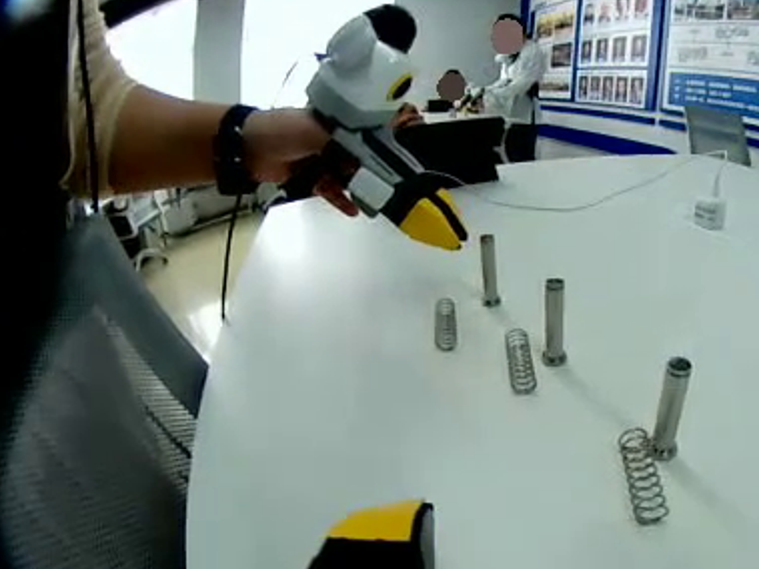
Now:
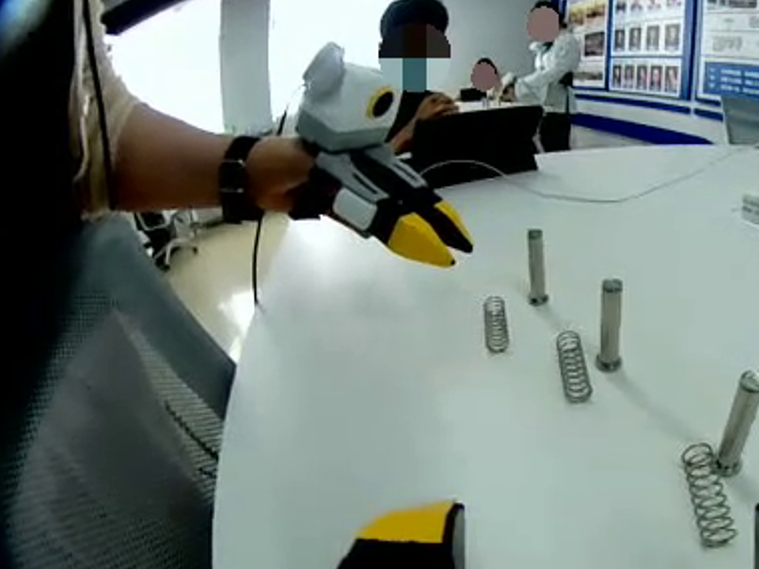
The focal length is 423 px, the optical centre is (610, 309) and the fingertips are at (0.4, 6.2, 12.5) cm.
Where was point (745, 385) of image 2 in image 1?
[673, 370]
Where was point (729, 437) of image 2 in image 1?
[662, 422]
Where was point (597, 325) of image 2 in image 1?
[542, 322]
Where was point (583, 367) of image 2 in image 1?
[530, 362]
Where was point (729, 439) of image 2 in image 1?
[663, 424]
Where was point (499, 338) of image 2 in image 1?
[448, 337]
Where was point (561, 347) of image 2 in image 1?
[510, 344]
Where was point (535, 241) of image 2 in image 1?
[488, 246]
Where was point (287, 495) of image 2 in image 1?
[257, 490]
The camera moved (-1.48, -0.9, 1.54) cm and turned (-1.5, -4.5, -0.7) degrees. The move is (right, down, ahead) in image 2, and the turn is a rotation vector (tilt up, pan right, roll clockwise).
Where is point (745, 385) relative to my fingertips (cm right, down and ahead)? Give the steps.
Match in image 1: (673, 370)
Lens distortion: too large to triangulate
Estimated depth ≈ 16.6 cm
Right of the camera ≈ 5.6 cm
Down from the camera ≈ 3.1 cm
Offset = (right, down, depth) − fingertips = (5.6, 3.1, 16.6) − (0.4, 6.2, 12.5) = (5.2, -3.1, 4.1) cm
Between the fingers? no
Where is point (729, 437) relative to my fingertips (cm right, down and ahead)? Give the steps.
Match in image 1: (662, 422)
Lens distortion: too large to triangulate
Estimated depth ≈ 18.2 cm
Right of the camera ≈ 5.5 cm
Down from the camera ≈ 5.9 cm
Offset = (right, down, depth) − fingertips = (5.5, 5.9, 18.2) − (0.4, 6.2, 12.5) = (5.1, -0.3, 5.7) cm
Between the fingers? no
